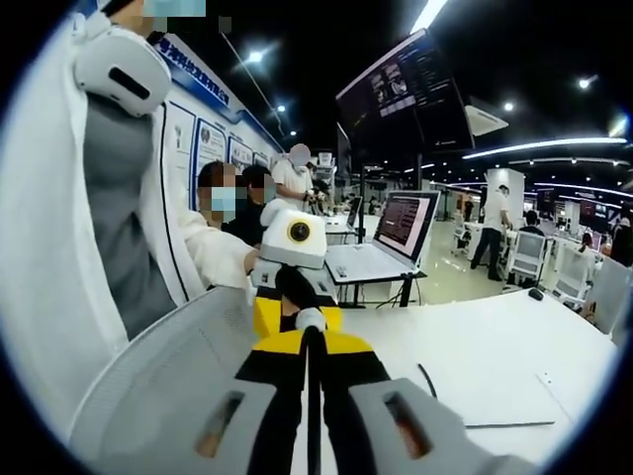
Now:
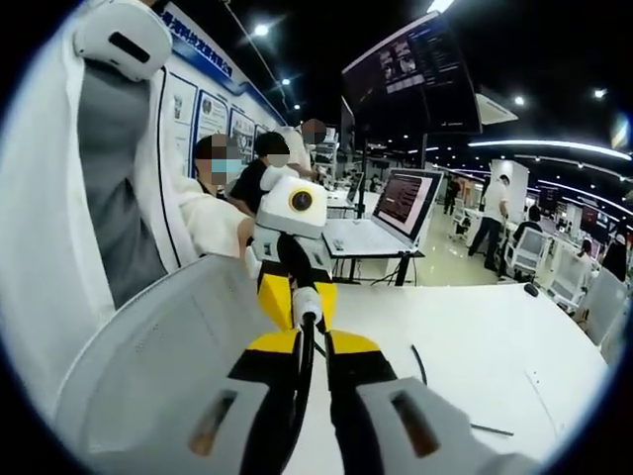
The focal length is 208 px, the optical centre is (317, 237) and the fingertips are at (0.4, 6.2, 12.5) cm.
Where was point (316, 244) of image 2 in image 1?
[320, 274]
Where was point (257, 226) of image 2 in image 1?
[259, 258]
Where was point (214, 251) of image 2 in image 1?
[221, 283]
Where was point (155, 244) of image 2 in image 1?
[163, 278]
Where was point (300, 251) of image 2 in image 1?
[304, 281]
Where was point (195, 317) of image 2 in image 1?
[206, 347]
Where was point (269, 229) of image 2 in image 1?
[271, 261]
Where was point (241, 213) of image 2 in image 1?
[247, 245]
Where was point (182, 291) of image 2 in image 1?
[192, 323]
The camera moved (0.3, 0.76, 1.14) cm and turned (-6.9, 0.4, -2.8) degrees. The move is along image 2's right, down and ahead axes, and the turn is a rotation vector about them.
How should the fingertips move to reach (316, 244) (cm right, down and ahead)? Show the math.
In image 1: (320, 274)
Lens distortion: small
Corrected for the turn = (320, 274) rotated by (6.9, -0.4, 2.8) degrees = (317, 249)
Shift in y = 249 − 244 = 5 px, too small to triangulate
Depth by eye ≈ 24.2 cm
Right of the camera = (x − centre x) × depth ÷ focal length = (316 − 317) × 24.2 ÷ 208 = -0.1 cm
Down from the camera = (y − centre y) × depth ÷ focal length = (244 − 237) × 24.2 ÷ 208 = 0.8 cm
Offset = (right, down, depth) − fingertips = (-0.1, 0.8, 24.2) − (0.4, 6.2, 12.5) = (-0.5, -5.4, 11.7) cm
Between the fingers? no
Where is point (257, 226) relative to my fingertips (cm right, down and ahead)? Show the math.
In image 1: (259, 258)
Lens distortion: small
Corrected for the turn = (259, 258) rotated by (6.9, -0.4, 2.8) degrees = (257, 230)
Shift in y = 230 − 226 = 4 px, too small to triangulate
Depth by eye ≈ 22.8 cm
Right of the camera ≈ -6.7 cm
Down from the camera ≈ -1.3 cm
Offset = (right, down, depth) − fingertips = (-6.7, -1.3, 22.8) − (0.4, 6.2, 12.5) = (-7.1, -7.5, 10.3) cm
Between the fingers? no
